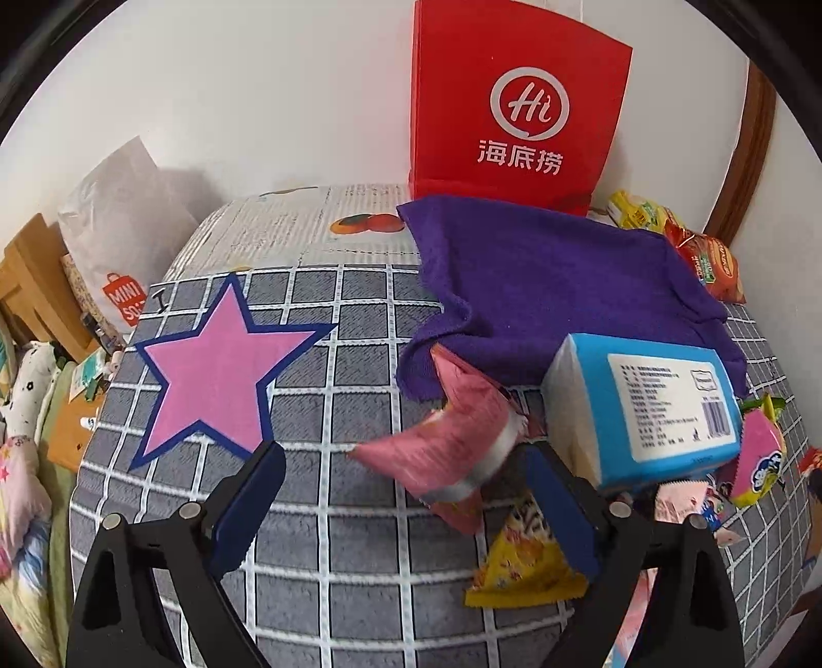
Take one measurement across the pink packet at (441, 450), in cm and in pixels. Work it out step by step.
Physical size ≈ 6.5 cm
Endpoints: (412, 494), (490, 380)
Apparent size = √((490 - 412)² + (494 - 380)²) = 138 px
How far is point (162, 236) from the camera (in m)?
0.309
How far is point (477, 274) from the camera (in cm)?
26.8
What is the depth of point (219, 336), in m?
0.225
